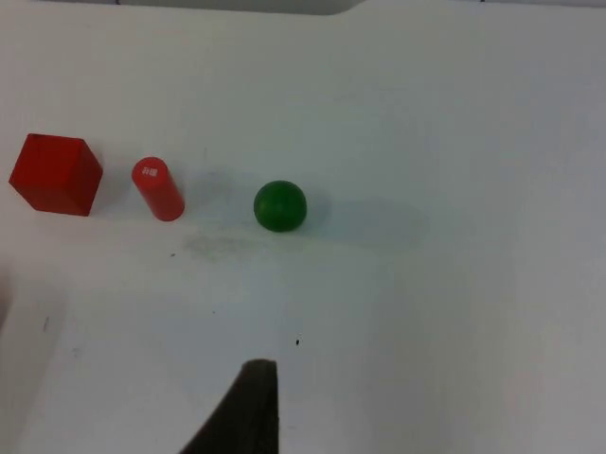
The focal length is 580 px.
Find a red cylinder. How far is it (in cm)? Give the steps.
Pixel: (152, 179)
Edges: (143, 196), (174, 181)
Apparent size = √((174 - 143)² + (196 - 181)²) = 34 px
Real size ≈ 2.7 cm
Depth = focal length · real size / apparent size = 580 · 2.7 / 34 = 46.1 cm
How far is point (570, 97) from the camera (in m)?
0.544
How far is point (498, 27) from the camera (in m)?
0.585
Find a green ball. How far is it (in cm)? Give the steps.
Pixel: (280, 203)
Edges: (254, 206), (306, 206)
Apparent size = 306 - 254 = 52 px
Real size ≈ 4.3 cm
Depth = focal length · real size / apparent size = 580 · 4.3 / 52 = 48.0 cm
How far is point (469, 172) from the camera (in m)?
0.513
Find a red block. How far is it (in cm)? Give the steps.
Pixel: (58, 172)
Edges: (51, 211), (61, 137)
Apparent size = √((61 - 51)² + (211 - 137)²) = 75 px
Real size ≈ 6.5 cm
Depth = focal length · real size / apparent size = 580 · 6.5 / 75 = 50.3 cm
